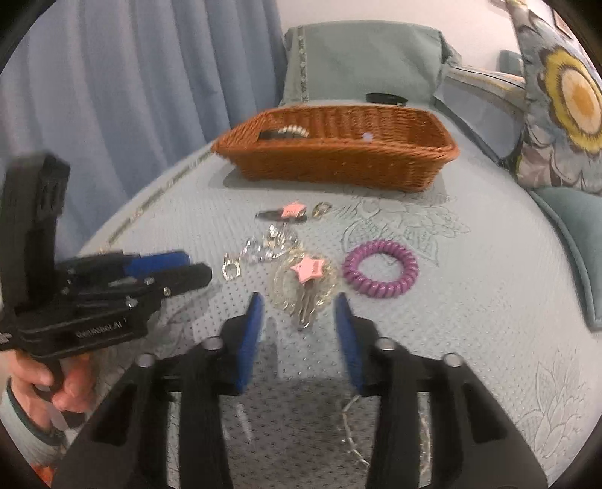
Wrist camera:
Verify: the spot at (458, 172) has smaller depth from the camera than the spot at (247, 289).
no

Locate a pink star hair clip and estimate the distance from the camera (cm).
(309, 269), 15.8 cm

